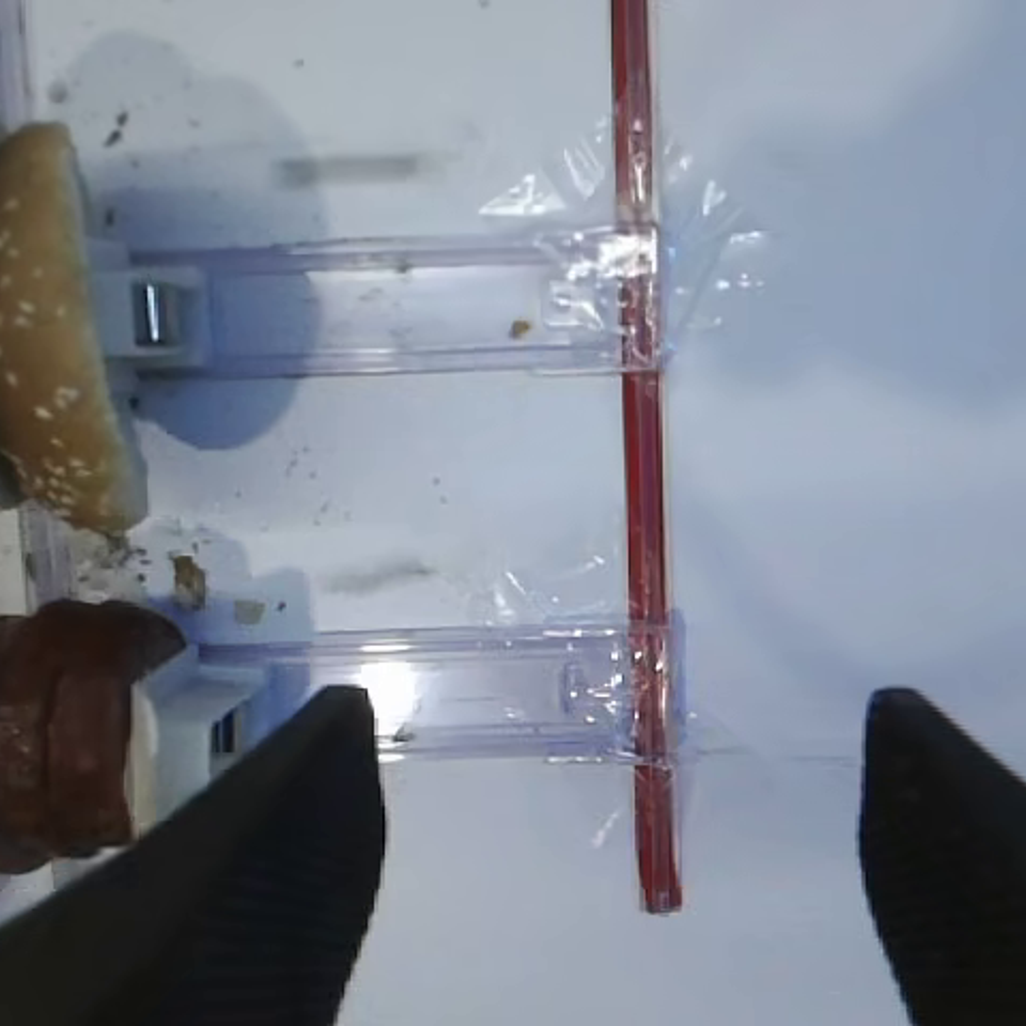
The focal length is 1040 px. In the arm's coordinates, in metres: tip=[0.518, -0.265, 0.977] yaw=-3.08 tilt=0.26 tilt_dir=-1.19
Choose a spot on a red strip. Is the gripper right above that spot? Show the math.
Red strip: pixel (640, 426)
Going straight down, the gripper lands at: (669, 522)
Gap right in the picture: about -0.008 m
Gap up in the picture: about 0.027 m
Picture right, in the arm's axes = (cos(yaw), sin(yaw)) = (cos(-3.08), sin(-3.08)) = (-0.998, -0.062)
Picture up, in the arm's axes = (-sin(yaw), cos(yaw)) = (0.062, -0.998)
Move = gap right * picture right + gap up * picture up = -0.008 * (-0.998, -0.062) + 0.027 * (0.062, -0.998) = (0.010, -0.026) m
Goal = tip + move = (0.518, -0.265) + (0.010, -0.026) = (0.528, -0.291) m
Distance to move = sqrt(0.010^2 + (-0.026)^2) = 0.028 m
Lined up (within 0.02 m)? 0.028 >= 0.02, so no
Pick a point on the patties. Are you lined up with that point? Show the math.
Patties: pixel (28, 727)
Going straight down, the gripper lands at: (669, 522)
Gap right in the picture: about -0.140 m
Gap up in the picture: about -0.037 m
Picture right, in the arm's axes = (cos(yaw), sin(yaw)) = (cos(-3.08), sin(-3.08)) = (-0.998, -0.062)
Picture up, in the arm's axes = (-sin(yaw), cos(yaw)) = (0.062, -0.998)
Move = gap right * picture right + gap up * picture up = -0.140 * (-0.998, -0.062) + (-0.037) * (0.062, -0.998) = (0.137, 0.046) m
Goal = tip + move = (0.518, -0.265) + (0.137, 0.046) = (0.655, -0.219) m
Distance to move = sqrt(0.137^2 + 0.046^2) = 0.145 m
Lined up (within 0.02 m)? 0.145 >= 0.02, so no
